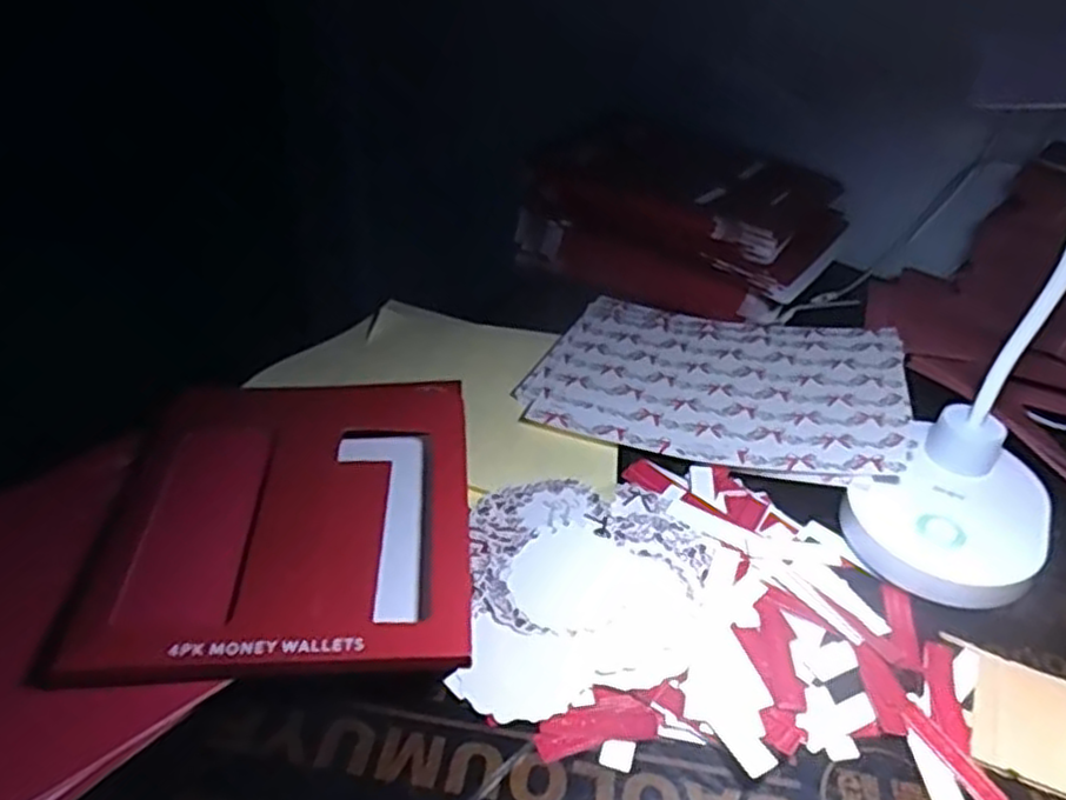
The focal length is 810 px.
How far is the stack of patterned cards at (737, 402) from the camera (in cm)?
62.8
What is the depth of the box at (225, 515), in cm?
46.4
